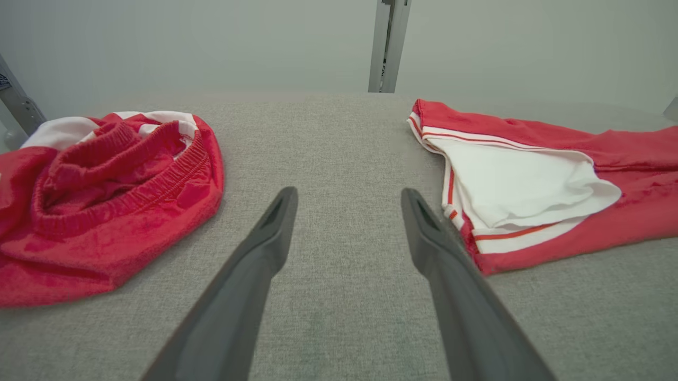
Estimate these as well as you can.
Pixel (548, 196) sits twenty-one centimetres from the camera.
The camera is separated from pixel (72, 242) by fifteen centimetres.
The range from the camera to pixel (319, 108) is thirty-six centimetres.
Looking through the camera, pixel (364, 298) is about sixteen centimetres away.
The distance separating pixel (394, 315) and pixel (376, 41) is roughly sixty-six centimetres.
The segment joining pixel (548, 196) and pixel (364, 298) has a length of eighteen centimetres.
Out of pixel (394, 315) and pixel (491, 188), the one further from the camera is pixel (491, 188).
